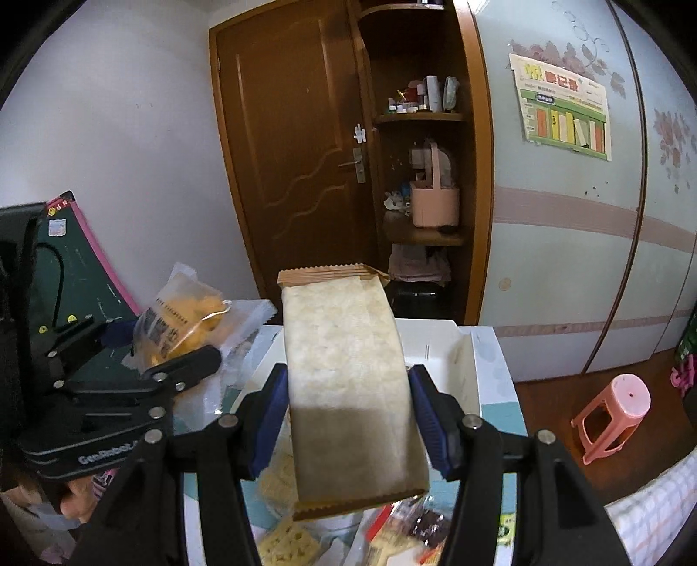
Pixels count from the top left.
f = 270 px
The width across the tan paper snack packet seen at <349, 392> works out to 51 mm.
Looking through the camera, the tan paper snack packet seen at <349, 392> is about 106 mm away.
